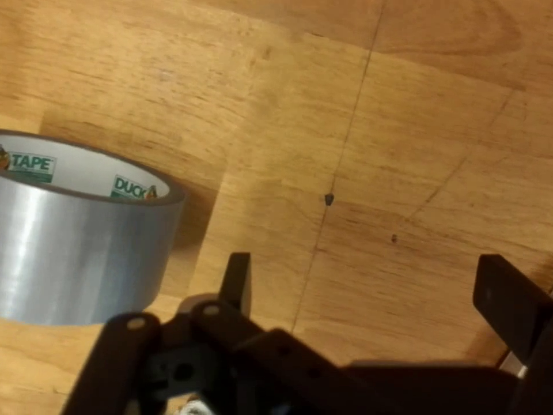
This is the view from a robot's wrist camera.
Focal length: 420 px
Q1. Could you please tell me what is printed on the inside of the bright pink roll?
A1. The roll is silver-grey, not pink.

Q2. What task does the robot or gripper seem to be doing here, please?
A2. Possibly reaching for an item on the surface.

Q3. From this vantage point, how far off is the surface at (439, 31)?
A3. around 20.9 cm

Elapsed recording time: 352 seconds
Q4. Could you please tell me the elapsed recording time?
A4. 352 seconds

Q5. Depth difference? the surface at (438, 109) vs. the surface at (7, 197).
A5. around 8.1 cm

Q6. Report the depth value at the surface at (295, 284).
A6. around 23.7 cm

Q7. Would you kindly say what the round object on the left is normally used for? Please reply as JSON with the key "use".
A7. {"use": "sticking, sealing or repairing things"}

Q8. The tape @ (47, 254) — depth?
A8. around 14.1 cm

